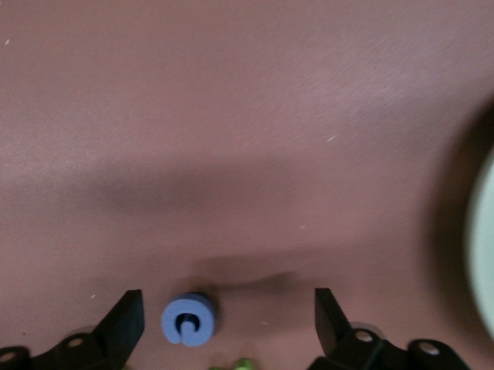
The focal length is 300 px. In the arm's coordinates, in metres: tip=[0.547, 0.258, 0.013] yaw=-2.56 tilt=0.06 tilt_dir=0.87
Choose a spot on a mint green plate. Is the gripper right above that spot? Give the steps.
Mint green plate: at (481, 212)
Spot straight below the gripper: (232, 281)
Gap right in the image: about 0.122 m
Gap up in the image: about 0.049 m
Image right, in the arm's axes = (cos(yaw), sin(yaw)) = (cos(-2.56), sin(-2.56)) = (-0.836, -0.549)
Image up, in the arm's axes = (-sin(yaw), cos(yaw)) = (0.549, -0.836)
Move = gap right * image right + gap up * image up = 0.122 * (-0.836, -0.549) + 0.049 * (0.549, -0.836) = (-0.075, -0.108) m
Target = tip + move = (0.547, 0.258) + (-0.075, -0.108) = (0.472, 0.150) m
Distance to move = sqrt((-0.075)^2 + (-0.108)^2) = 0.131 m
Lined up (within 0.02 m)? 0.131 >= 0.02, so no
